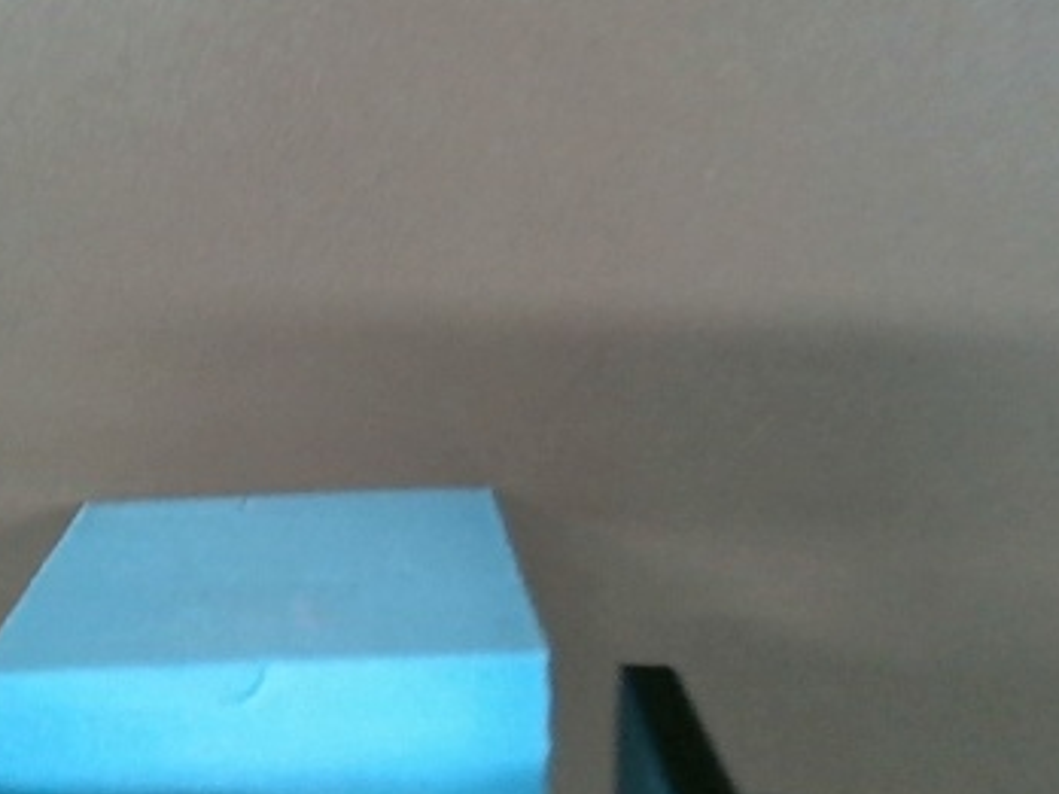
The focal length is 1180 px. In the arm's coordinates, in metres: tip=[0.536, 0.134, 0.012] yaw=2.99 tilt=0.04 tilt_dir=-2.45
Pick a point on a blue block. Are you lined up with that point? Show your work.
Blue block: at (257, 759)
Spot straight below the gripper: (322, 704)
Error right in the image ≈ -0.005 m
Error up in the image ≈ 0.013 m (as if seen from straight overhead; perspective puts the point's pixel below the landing spot)
Image right, in the arm's axes = (cos(yaw), sin(yaw)) = (cos(2.99), sin(2.99)) = (-0.989, 0.151)
Image up, in the arm's axes = (-sin(yaw), cos(yaw)) = (-0.151, -0.989)
Move = error right × image right + error up × image up = -0.005 × (-0.989, 0.151) + 0.013 × (-0.151, -0.989) = (0.003, -0.014) m
New position = tip + move = (0.536, 0.134) + (0.003, -0.014) = (0.539, 0.120) m
Length of the move = √(0.003² + (-0.014)²) = 0.014 m
Lined up (within 0.02 m)? 0.014 < 0.02, so yes
